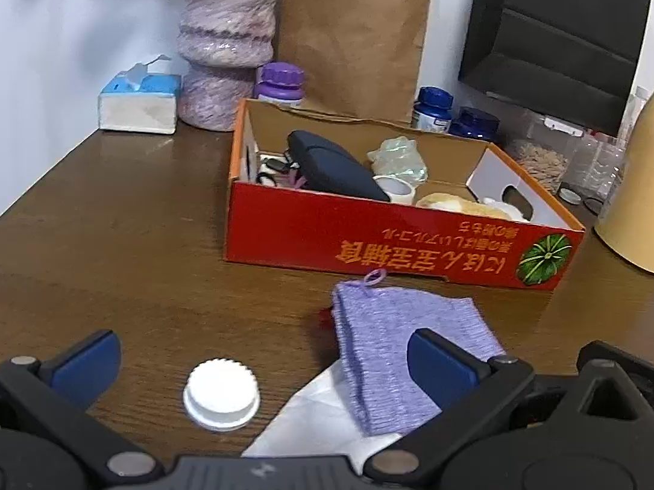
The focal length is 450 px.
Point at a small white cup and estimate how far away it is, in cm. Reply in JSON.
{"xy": [220, 392], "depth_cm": 22.3}
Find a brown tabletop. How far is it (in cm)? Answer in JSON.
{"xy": [98, 242], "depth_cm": 34.9}
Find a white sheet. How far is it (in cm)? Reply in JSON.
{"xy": [316, 422], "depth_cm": 21.6}
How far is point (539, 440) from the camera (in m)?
0.057
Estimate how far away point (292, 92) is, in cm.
56.3
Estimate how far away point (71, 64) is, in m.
0.682
